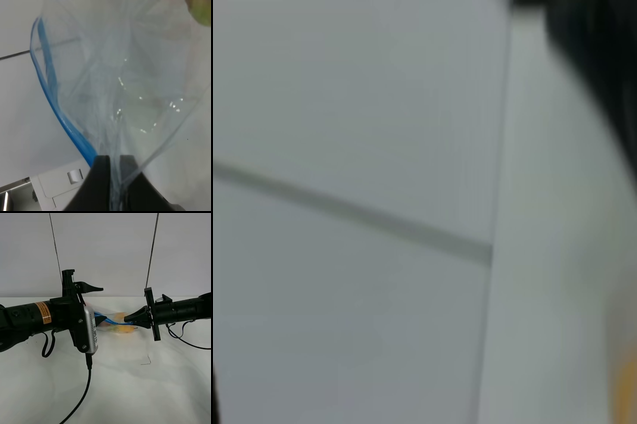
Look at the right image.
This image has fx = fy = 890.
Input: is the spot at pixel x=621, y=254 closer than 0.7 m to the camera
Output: Yes.
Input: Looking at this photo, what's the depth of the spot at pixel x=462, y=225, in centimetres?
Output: 60.3 cm.
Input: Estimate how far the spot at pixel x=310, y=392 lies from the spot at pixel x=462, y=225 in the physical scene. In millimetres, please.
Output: 150 mm.
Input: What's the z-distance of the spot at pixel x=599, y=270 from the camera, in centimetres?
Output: 48.1 cm.
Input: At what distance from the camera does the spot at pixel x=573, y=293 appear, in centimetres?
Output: 49.4 cm.
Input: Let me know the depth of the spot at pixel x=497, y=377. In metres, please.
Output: 0.530 m.
